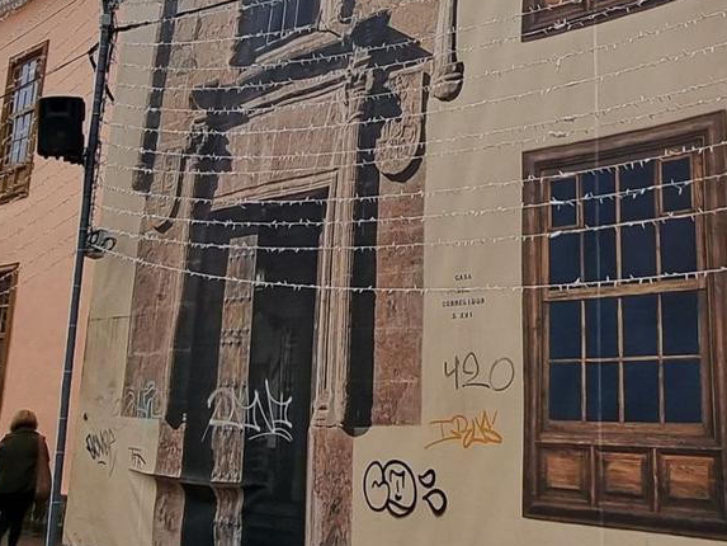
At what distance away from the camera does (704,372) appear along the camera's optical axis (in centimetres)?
533

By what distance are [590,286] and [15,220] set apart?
356 inches

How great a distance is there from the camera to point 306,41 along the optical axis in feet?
25.1

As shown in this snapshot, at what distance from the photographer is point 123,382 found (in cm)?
836

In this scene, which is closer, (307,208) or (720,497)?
(720,497)

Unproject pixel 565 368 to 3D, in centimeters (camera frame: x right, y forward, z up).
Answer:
(115, 579, -55)

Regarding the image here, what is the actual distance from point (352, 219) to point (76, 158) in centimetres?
284

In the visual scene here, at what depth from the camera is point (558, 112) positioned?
238 inches

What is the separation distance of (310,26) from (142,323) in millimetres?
2951

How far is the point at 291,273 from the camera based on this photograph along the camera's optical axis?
7.34 m

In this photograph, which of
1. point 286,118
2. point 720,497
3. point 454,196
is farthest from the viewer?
point 286,118

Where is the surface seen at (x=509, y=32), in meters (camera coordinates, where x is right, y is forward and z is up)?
(0.94, 6.39, 1.57)

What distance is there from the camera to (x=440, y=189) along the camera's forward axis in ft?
21.3

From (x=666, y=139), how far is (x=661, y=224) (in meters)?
0.48

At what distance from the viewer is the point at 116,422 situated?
8.27 m

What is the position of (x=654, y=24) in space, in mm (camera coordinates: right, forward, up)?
(1664, 5799, 1444)

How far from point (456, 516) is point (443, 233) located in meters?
1.80

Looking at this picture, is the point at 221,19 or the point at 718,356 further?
the point at 221,19

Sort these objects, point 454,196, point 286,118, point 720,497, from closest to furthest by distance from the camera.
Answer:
point 720,497, point 454,196, point 286,118

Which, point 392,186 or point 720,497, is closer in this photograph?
point 720,497

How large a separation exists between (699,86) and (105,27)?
5.23m

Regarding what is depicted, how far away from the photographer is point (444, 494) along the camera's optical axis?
6055mm

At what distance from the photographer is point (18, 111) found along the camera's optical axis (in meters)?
13.2
